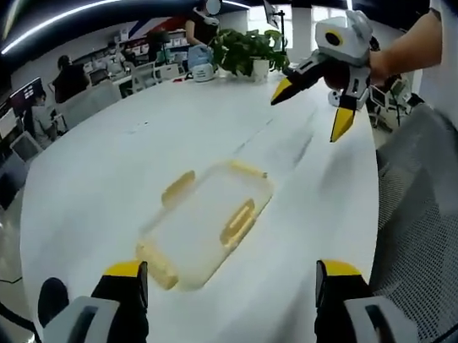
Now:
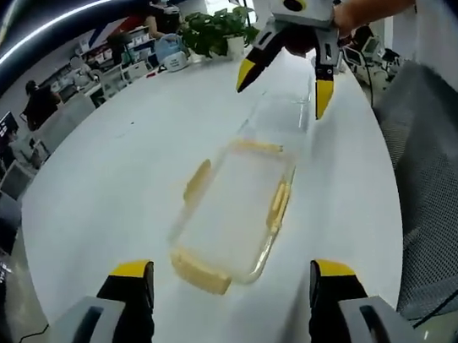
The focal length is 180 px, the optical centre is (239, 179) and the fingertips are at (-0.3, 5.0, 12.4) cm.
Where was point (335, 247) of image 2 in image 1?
[288, 269]
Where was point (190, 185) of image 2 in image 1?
[170, 189]
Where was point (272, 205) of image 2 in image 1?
[230, 223]
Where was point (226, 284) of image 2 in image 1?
[173, 281]
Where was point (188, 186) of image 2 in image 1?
[168, 190]
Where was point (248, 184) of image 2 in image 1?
[222, 201]
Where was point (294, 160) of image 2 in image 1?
[272, 188]
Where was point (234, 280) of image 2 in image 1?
[181, 281]
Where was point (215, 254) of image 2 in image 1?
[173, 254]
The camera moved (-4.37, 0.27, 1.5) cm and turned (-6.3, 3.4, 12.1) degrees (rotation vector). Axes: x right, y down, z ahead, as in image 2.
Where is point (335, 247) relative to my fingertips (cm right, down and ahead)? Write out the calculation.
Same point in image 1: (288, 269)
Lens distortion: too large to triangulate
Estimated depth ≈ 15.7 cm
Right of the camera ≈ 10.0 cm
Down from the camera ≈ 7.1 cm
From the fingertips = (right, down, depth) - fingertips = (10.0, 7.1, 15.7) - (-0.3, 5.0, 12.4) = (10.3, 2.1, 3.3) cm
Between the fingers? no
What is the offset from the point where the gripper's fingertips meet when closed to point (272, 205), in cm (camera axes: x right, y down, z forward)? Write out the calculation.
Same point in image 1: (230, 223)
Lens distortion: small
Corrected for the turn = (230, 223) rotated by (6.3, -3.4, -12.1) degrees = (227, 205)
Shift in x = 227 - 272 = -45 px
Pixels from centre = 227 - 239 = -12 px
Depth = (focal length * move right - pixels from centre * move ahead) / shift = (180 * (-4.37) - (-12) * 1.5) / (-45) = (-786.6 - (-18)) / (-45) = -768.6 / (-45) = 17.1 cm
Right of the camera = (x - centre x) * depth / focal length = (272 - 239) * 17.1 / 180 = 3.1 cm
Down from the camera = (y - centre y) * depth / focal length = (205 - 179) * 17.1 / 180 = 2.5 cm
From the fingertips = (right, down, depth) - fingertips = (3.1, 2.5, 17.1) - (-0.3, 5.0, 12.4) = (3.4, -2.5, 4.7) cm
Between the fingers? no
